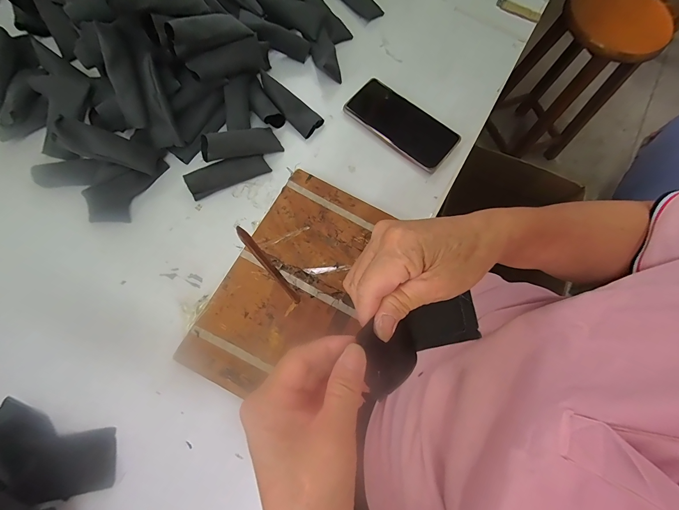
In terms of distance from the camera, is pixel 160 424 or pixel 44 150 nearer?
pixel 160 424

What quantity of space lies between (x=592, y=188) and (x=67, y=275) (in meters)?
1.792

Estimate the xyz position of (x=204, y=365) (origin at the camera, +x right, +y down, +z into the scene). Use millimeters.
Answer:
(-149, 122, 348)

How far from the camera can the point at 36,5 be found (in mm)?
442

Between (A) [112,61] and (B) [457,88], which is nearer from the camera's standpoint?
(A) [112,61]

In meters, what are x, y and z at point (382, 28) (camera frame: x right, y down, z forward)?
(0.070, -0.369, 0.513)

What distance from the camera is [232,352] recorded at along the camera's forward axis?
35.2 cm

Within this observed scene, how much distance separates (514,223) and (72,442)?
46.2 centimetres

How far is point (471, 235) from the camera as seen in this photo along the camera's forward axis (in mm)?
195

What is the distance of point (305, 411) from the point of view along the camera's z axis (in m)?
0.165

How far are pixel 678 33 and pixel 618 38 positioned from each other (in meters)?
1.157

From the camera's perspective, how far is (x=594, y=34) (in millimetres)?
828

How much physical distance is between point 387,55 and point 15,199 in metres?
0.556

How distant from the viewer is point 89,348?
358mm

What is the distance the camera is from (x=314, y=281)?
379mm

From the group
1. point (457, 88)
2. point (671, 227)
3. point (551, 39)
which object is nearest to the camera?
point (671, 227)

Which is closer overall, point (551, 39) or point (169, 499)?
point (169, 499)

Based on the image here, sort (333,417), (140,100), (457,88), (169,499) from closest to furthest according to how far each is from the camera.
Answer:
(333,417)
(169,499)
(140,100)
(457,88)

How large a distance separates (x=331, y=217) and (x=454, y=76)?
1.041 feet

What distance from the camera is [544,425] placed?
0.685 ft

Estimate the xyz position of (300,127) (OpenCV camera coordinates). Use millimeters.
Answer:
(-56, -181, 446)

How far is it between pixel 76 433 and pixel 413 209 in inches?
18.13

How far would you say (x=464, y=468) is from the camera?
0.802 feet
